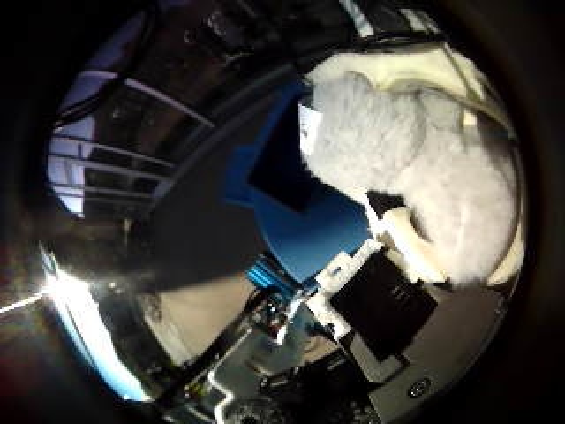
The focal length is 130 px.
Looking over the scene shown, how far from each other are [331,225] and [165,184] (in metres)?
3.11

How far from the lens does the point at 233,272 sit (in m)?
1.50

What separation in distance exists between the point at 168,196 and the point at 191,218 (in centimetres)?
118.4

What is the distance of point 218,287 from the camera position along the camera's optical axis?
63.15 inches

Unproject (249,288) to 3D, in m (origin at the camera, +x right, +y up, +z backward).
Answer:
(-0.371, -0.935, -1.398)

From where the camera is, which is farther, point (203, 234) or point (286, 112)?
point (203, 234)

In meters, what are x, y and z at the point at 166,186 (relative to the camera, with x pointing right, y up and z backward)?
(-2.381, 0.455, -2.227)

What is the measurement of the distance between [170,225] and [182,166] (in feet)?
4.12

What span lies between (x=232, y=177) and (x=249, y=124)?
0.99 metres

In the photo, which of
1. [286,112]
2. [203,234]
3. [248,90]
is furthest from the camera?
[203,234]

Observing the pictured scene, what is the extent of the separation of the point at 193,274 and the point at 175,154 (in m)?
2.04

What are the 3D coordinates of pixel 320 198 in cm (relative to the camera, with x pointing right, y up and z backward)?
(12.9, 3.2, -44.2)

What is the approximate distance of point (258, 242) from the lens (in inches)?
54.61

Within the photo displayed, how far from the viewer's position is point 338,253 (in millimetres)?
407

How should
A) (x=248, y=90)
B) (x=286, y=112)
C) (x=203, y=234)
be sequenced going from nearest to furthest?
(x=286, y=112) < (x=248, y=90) < (x=203, y=234)

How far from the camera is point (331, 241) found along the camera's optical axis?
1.375ft

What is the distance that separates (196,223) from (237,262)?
0.95 metres

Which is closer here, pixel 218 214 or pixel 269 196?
pixel 269 196

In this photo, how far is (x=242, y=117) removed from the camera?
59.01 inches

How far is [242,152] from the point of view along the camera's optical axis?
1013mm

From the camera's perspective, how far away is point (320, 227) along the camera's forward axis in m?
0.44

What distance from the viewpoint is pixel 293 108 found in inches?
16.47
